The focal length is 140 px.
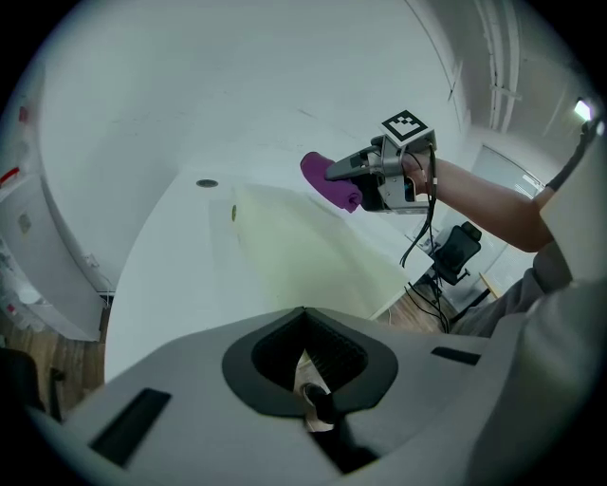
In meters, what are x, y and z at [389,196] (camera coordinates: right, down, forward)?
(0.127, -0.066, 0.188)

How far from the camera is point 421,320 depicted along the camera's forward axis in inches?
53.59

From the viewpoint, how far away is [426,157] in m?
0.16

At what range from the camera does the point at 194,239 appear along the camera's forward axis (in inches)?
8.49

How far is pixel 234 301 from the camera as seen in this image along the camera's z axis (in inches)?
6.65

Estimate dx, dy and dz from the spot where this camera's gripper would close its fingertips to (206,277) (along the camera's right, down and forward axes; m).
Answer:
(-0.145, -0.001, 0.066)

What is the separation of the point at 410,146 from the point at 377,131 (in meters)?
0.71

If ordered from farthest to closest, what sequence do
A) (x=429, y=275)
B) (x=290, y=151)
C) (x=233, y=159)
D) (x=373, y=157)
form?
1. (x=429, y=275)
2. (x=290, y=151)
3. (x=233, y=159)
4. (x=373, y=157)

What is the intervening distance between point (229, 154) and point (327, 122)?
43.2cm

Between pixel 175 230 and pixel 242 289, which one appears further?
pixel 175 230

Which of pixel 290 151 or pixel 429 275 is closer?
pixel 290 151

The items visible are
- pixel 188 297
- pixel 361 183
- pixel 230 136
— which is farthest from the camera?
pixel 230 136

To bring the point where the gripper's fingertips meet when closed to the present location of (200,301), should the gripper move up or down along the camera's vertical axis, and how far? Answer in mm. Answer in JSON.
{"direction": "down", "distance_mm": 23}

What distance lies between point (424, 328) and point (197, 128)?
8.281 feet

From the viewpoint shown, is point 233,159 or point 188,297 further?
point 233,159

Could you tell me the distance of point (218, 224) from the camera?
26.8 cm

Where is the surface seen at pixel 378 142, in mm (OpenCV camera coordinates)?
(115, -150, 179)

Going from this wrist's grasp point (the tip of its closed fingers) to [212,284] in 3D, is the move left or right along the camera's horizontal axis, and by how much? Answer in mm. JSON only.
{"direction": "left", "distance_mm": 132}

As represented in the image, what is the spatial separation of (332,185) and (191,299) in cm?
28.2

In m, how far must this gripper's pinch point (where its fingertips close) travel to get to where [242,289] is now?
0.12

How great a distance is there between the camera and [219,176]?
45.2cm

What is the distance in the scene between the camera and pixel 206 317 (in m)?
0.14

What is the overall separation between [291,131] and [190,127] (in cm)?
37.3

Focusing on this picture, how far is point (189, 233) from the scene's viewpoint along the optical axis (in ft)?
0.72

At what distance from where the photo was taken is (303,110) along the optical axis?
45.2 cm

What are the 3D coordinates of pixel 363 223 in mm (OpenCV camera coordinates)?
(243, -69, 550)

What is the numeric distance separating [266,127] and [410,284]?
2.307 ft
